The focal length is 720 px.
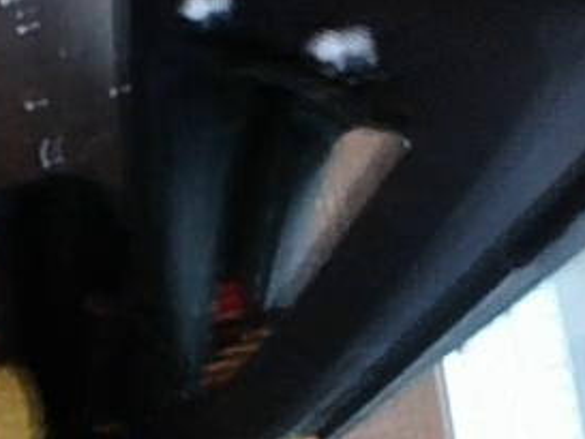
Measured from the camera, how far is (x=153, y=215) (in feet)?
0.299

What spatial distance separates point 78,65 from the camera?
12.7 centimetres

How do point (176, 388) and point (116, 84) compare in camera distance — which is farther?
point (116, 84)

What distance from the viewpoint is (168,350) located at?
0.304ft

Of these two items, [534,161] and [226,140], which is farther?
[226,140]

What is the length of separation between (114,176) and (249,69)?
1.86 inches

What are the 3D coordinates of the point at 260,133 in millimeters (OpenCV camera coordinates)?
(-5, -12, 104)

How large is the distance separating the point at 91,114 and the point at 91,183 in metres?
0.015

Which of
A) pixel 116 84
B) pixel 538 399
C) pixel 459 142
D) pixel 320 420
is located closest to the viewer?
pixel 459 142

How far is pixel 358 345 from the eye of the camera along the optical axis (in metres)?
0.075

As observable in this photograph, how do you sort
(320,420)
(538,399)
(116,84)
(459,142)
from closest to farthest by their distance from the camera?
1. (459,142)
2. (320,420)
3. (116,84)
4. (538,399)

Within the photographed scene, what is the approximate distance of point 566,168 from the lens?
75 mm

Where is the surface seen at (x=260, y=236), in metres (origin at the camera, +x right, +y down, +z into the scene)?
(-0.005, 0.003, 0.108)

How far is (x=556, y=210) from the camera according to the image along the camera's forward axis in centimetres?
9.0

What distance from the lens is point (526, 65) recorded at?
59mm

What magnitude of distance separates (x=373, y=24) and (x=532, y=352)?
24.5cm

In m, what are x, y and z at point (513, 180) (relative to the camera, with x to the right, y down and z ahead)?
(0.021, -0.004, 0.067)

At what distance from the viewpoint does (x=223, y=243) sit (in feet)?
0.344

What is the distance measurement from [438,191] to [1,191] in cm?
7.0

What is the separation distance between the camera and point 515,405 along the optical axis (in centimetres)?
25.1

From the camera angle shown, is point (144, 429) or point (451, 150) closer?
point (451, 150)

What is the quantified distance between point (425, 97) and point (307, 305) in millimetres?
26

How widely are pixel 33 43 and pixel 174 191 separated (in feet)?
0.164
